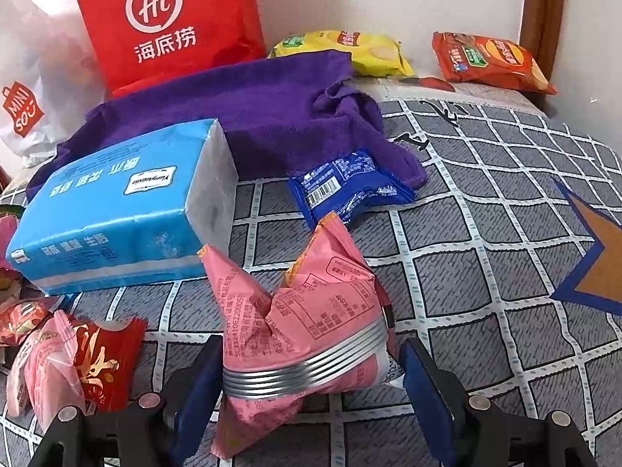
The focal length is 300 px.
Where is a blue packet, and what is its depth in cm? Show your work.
Position in the image: (348, 185)
Edges: (298, 205), (391, 174)
Span in pixels = √((391 - 298)² + (205 - 174)²) = 98 px
Real span ≈ 5.7 cm
Distance = focal length × real span / span in pixels = 300 × 5.7 / 98 = 17.4 cm
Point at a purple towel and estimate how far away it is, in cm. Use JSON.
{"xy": [288, 114], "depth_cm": 25.7}
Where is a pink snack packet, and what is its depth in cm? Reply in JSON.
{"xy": [329, 298], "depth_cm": 9.8}
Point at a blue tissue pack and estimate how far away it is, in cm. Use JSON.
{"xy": [130, 214], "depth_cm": 11.7}
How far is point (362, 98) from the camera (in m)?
0.203
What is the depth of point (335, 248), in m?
0.110
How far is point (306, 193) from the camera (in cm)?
18.0
